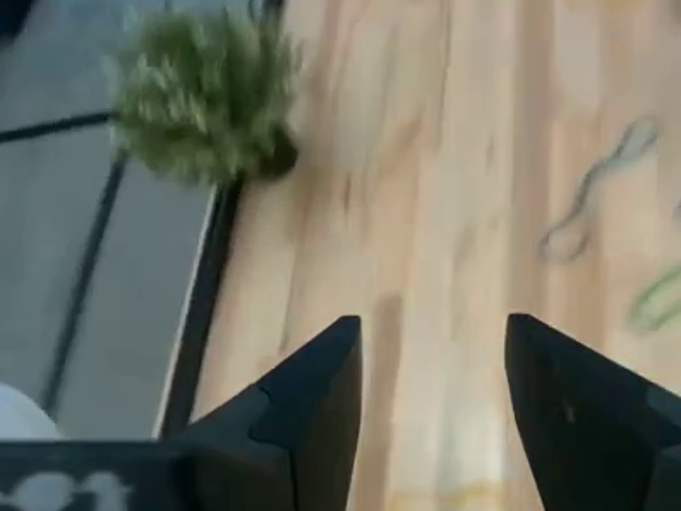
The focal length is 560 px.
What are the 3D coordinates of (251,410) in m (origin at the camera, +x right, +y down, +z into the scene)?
(-0.011, 0.019, 0.069)

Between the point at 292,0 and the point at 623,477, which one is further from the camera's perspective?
the point at 292,0

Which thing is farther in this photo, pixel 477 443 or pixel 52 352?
pixel 52 352

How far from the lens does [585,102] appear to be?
50.4 centimetres

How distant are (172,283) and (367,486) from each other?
5.134ft

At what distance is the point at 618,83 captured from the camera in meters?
0.495

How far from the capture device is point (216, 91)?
482 millimetres

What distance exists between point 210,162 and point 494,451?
34.6 cm

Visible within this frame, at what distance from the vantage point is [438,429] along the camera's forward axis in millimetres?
463

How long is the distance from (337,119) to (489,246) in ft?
0.819

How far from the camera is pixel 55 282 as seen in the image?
7.016 feet

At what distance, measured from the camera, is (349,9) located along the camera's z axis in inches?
27.70

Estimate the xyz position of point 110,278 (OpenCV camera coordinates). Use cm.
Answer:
(-81.2, 8.1, 205.5)

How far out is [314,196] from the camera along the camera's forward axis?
2.020ft

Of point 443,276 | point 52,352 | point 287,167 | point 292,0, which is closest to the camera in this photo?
point 443,276

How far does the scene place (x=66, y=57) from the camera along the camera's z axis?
279.1 centimetres

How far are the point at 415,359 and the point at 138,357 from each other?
5.132 ft

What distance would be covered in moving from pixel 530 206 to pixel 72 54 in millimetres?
2875

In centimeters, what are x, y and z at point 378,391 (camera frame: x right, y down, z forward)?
(3.5, 12.2, 50.0)

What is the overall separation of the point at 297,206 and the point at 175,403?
241 mm

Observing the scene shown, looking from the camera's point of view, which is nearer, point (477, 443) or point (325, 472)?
point (325, 472)

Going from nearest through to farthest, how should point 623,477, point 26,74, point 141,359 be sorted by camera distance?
1. point 623,477
2. point 141,359
3. point 26,74

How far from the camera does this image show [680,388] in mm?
389
